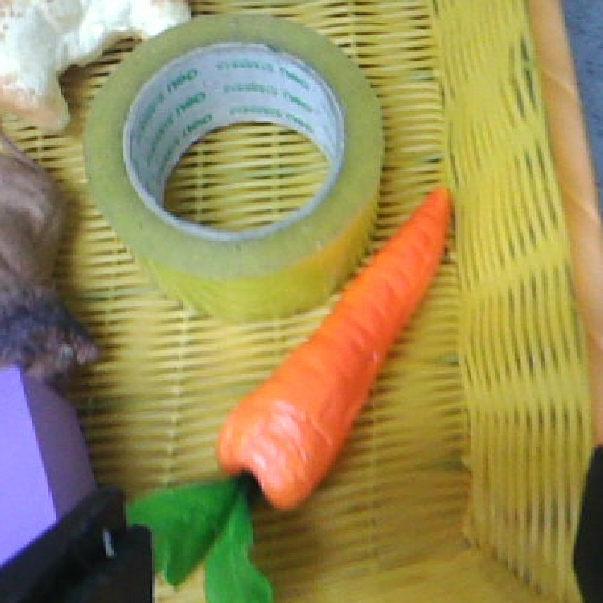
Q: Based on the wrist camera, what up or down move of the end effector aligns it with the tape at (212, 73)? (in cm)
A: 6.3 up
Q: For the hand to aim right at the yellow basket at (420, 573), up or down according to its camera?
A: down
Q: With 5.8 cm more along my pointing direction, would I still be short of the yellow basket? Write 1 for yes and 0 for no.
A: 1
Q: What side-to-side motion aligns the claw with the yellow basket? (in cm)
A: 2.3 to the right
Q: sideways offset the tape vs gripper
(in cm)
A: 5.7 to the left
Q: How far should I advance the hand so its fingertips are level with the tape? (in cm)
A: 21.6
